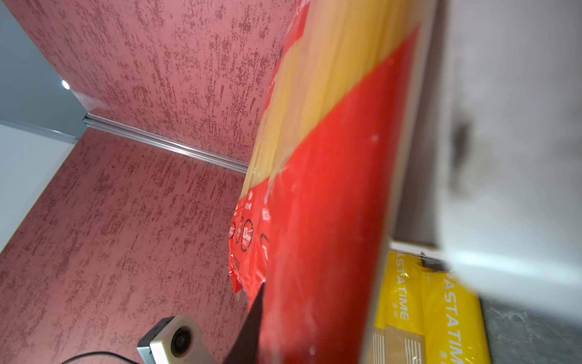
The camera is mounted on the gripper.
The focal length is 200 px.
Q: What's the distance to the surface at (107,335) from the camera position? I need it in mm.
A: 588
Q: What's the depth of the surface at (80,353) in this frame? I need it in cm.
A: 55.9
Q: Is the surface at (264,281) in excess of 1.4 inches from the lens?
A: yes
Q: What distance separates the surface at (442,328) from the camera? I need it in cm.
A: 30.9
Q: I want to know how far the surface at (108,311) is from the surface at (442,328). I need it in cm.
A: 83.9
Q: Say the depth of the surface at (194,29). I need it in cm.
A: 42.6
